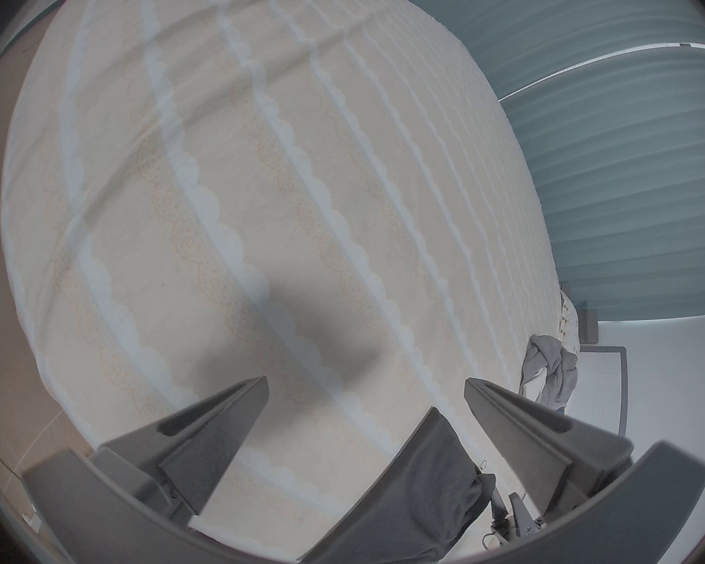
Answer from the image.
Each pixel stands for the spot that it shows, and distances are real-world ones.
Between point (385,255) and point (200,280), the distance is 14 cm.
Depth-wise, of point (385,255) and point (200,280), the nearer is point (200,280).
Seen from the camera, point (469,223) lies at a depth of 28 cm.
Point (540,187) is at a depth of 99 cm.
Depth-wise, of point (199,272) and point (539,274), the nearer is point (199,272).
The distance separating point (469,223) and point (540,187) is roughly 134 cm.
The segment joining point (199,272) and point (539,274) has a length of 87 cm.
